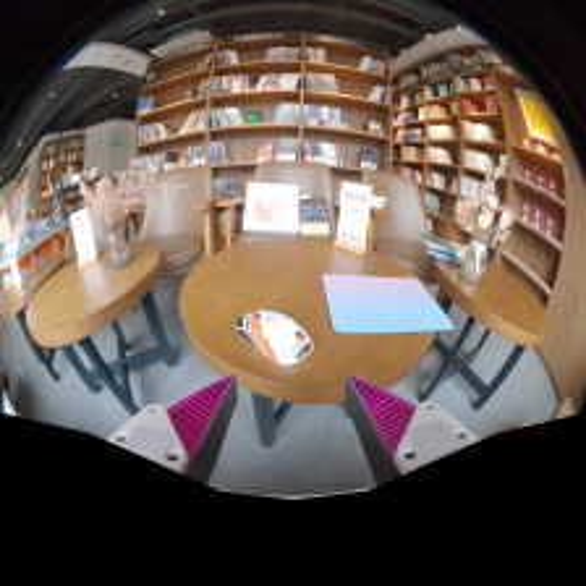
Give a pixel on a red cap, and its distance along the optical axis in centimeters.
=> I can't answer that: there isn't a red cap in the photo.
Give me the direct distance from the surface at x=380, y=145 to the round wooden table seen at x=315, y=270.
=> approximately 215.4 centimeters
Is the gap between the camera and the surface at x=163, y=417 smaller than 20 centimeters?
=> yep
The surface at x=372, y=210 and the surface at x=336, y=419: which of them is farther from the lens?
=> the surface at x=372, y=210
